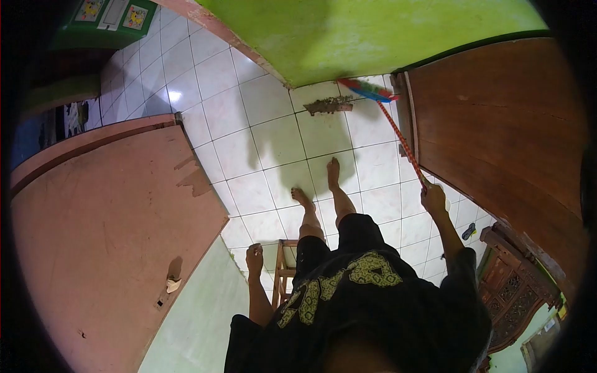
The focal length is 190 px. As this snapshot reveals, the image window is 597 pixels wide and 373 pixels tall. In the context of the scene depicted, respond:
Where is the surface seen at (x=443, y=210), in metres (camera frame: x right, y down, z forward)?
(0.374, 0.063, 0.412)

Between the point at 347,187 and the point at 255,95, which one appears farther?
the point at 347,187

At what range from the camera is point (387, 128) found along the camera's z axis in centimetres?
108.9

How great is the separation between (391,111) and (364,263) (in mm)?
1051

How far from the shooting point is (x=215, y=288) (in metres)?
1.192

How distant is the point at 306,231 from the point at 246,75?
101.1cm

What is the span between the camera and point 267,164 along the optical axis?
4.049ft

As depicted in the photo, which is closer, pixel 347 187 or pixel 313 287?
pixel 313 287

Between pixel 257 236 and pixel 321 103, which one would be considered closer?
pixel 321 103

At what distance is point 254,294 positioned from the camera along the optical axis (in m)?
0.471

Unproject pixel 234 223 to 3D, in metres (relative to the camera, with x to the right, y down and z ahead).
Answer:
(-0.544, 0.280, 1.425)

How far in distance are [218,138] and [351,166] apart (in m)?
0.902

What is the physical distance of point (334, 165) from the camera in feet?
3.882

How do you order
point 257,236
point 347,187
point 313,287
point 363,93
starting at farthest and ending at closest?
point 257,236, point 347,187, point 363,93, point 313,287

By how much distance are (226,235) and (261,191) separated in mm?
553

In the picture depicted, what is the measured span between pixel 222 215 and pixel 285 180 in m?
0.536

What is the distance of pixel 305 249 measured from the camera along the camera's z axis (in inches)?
27.80

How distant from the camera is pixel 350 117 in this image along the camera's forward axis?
1.091m

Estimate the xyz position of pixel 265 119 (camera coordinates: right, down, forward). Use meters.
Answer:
(-0.237, -0.423, 1.124)

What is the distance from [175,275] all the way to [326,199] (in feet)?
3.357

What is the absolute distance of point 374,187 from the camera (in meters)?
1.231

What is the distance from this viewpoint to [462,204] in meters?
1.202

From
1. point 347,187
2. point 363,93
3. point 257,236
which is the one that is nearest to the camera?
point 363,93
